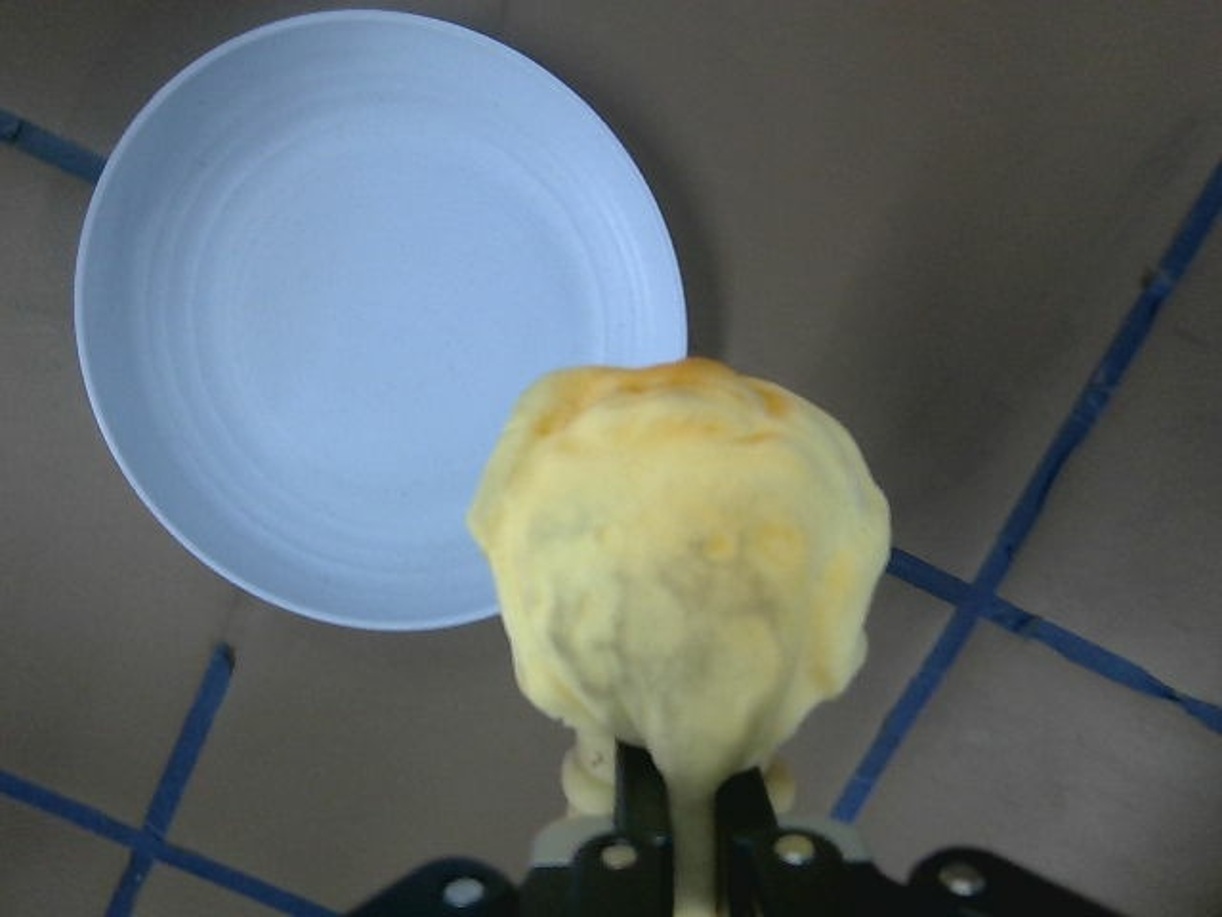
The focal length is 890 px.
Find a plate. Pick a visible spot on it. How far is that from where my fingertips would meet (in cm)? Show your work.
Where the fingertips would meet: at (680, 778), depth: about 16.0 cm
Plate: at (363, 224), depth: about 30.3 cm
Ahead = object depth - fingertip depth = 30.3 - 16.0 = 14.3 cm
Right of the fingertips: about -9.7 cm
Down from the fingertips: about -13.7 cm
Total distance = sqrt(ahead^2 + right^2 + down^2) = sqrt(14.3^2 + (-9.7)^2 + (-13.7)^2) = 22.1 cm
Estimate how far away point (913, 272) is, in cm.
30.9
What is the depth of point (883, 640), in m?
0.337
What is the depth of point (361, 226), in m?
0.303
